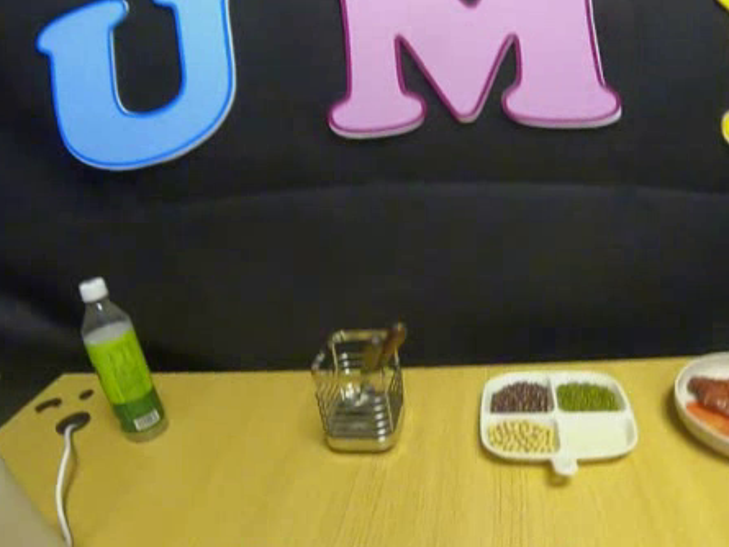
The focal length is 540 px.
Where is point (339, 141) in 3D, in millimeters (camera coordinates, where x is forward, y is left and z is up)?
(623, 31, 181)

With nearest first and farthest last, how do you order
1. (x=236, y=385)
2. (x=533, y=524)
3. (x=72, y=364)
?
(x=533, y=524), (x=236, y=385), (x=72, y=364)

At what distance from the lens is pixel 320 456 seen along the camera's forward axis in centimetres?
51.0

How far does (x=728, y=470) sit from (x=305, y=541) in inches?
15.10

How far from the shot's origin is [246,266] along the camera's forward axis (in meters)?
0.699

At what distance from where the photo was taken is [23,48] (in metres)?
0.640

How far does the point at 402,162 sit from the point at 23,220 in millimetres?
602

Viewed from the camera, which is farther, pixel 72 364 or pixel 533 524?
pixel 72 364

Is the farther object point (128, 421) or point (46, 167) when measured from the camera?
point (46, 167)

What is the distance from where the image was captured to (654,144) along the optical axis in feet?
1.838

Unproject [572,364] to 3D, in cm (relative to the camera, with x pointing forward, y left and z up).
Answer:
(60.2, -25.0, -12.0)

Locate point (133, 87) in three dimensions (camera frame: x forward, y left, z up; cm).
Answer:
(64.1, 31.1, 29.9)

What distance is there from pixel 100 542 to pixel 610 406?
1.723 ft

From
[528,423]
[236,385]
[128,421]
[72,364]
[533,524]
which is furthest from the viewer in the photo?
[72,364]

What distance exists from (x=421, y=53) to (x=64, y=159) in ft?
1.709

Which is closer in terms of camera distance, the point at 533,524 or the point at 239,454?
the point at 533,524

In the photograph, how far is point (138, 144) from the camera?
0.667 metres

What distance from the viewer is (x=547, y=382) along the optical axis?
1.780 ft

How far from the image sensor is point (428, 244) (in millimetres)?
646

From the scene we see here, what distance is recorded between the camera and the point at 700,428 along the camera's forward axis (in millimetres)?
412

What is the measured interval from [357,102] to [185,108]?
0.732 feet

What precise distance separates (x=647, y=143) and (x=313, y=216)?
16.43 inches

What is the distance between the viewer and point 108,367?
56.3 cm
